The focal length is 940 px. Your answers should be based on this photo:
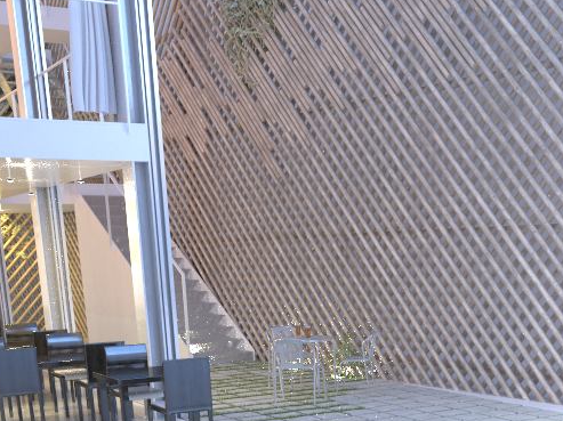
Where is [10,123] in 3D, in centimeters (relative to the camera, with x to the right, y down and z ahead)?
(-117, -33, 458)

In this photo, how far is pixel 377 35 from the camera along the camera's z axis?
6.16 m

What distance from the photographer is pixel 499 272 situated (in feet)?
17.2

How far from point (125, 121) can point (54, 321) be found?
7.00 ft

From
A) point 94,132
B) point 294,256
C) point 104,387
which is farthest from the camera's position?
point 294,256

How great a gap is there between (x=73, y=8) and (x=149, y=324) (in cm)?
141

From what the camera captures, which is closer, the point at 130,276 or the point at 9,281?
the point at 130,276

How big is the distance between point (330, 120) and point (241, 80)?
1.12 metres

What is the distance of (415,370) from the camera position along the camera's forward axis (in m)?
5.91

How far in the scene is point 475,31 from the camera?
17.9ft

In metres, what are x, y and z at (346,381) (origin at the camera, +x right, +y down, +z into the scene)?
(0.40, 1.04, 5.96)

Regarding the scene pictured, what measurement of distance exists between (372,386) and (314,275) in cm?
117

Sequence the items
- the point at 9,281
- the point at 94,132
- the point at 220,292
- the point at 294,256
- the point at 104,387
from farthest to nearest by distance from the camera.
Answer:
the point at 9,281 > the point at 220,292 > the point at 294,256 > the point at 94,132 > the point at 104,387

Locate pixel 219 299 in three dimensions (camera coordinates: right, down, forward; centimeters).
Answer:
(-52, 73, 813)

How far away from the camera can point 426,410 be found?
4.77m

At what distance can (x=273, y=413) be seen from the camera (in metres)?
4.83

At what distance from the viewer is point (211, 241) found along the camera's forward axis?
7836 mm

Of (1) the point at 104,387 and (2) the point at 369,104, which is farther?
(2) the point at 369,104

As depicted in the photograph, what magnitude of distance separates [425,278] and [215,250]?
2559 mm

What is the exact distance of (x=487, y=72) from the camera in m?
5.38

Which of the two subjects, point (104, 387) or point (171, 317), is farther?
point (171, 317)

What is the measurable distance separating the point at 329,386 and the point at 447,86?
5.92 feet

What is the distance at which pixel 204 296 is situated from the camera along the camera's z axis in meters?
7.84
